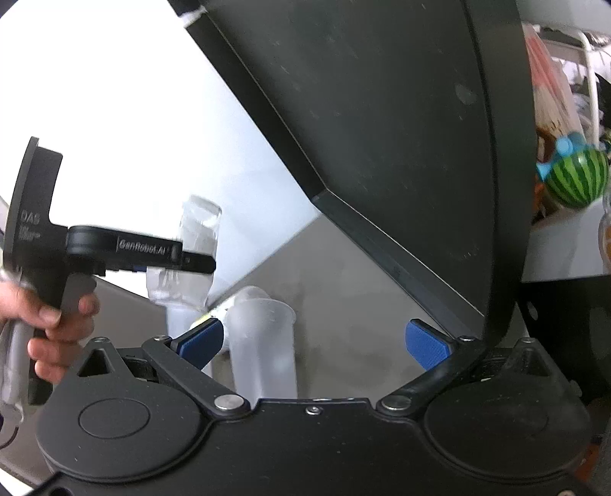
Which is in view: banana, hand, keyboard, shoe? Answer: Hand
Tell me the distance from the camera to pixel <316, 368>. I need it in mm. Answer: 292 mm.
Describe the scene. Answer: A black gripper with two blue pads is in the foreground, facing a frosted plastic cup and a clear container on a grey surface. A hand on the left holds another dark device labelled GenRobot.AI. A large black panel fills much of the upper right, with a watermelon-patterned ball and other household items beyond it.
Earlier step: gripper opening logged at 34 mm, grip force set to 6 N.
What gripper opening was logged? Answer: The logged gripper opening was 34 mm.
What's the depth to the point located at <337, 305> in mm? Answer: 329 mm.
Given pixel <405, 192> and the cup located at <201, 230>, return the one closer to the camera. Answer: Pixel <405, 192>.
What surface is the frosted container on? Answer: It is on a plain grey surface.
